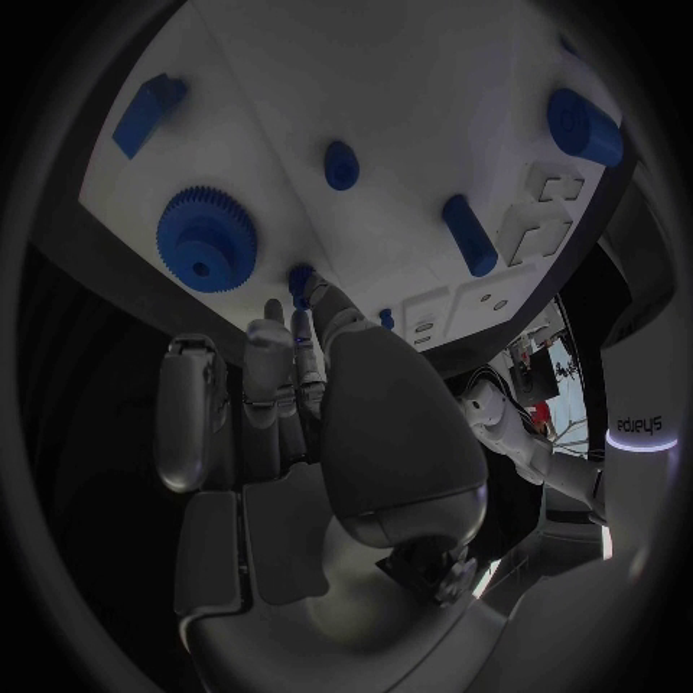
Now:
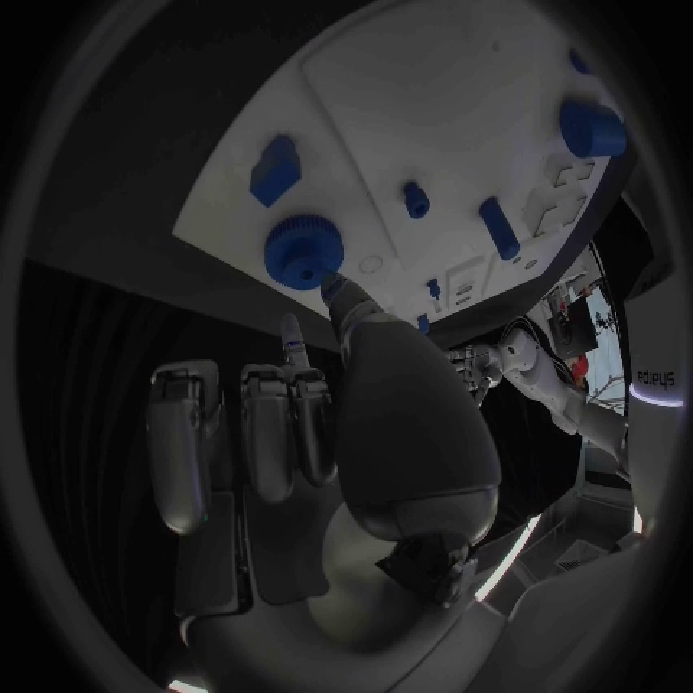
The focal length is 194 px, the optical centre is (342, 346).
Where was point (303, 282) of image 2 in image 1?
[200, 279]
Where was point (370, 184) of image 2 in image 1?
[274, 139]
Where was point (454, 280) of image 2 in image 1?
[411, 314]
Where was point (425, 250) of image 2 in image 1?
[368, 261]
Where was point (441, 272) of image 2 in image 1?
[395, 302]
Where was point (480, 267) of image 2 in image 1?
[442, 301]
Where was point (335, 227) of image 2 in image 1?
[244, 211]
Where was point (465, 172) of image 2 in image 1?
[422, 144]
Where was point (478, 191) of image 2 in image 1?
[442, 180]
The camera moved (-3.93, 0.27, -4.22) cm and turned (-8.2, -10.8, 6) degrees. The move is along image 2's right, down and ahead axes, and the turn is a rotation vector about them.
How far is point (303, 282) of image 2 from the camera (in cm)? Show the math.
Same point in image 1: (200, 279)
Lens distortion: too large to triangulate
Depth ≈ 14.5 cm
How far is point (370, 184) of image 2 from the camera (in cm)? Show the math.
Same point in image 1: (274, 139)
Lens distortion: too large to triangulate
Depth ≈ 9.4 cm
